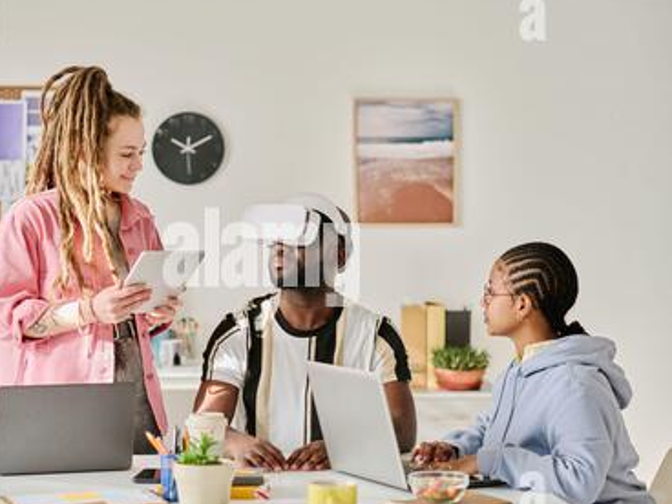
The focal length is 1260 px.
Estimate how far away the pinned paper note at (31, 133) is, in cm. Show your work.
Endpoints: (30, 91), (31, 165)
Real span: about 28.1 cm
Span in pixels = sqrt((31 - 30)^2 + (165 - 91)^2) = 74 px
Distance = focal length * real span / span in pixels = 1260 * 28.1 / 74 = 478.5 cm
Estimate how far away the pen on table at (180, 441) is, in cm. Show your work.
Endpoints: (180, 426), (179, 454)
Real span: about 5.1 cm
Span in pixels = sqrt((180 - 179)^2 + (454 - 426)^2) = 28 px
Distance = focal length * real span / span in pixels = 1260 * 5.1 / 28 = 229.5 cm
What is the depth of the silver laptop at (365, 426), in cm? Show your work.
Endpoints: (308, 363), (407, 488)
Real span: about 28.0 cm
Span in pixels = sqrt((407 - 308)^2 + (488 - 363)^2) = 159 px
Distance = focal length * real span / span in pixels = 1260 * 28.0 / 159 = 221.9 cm
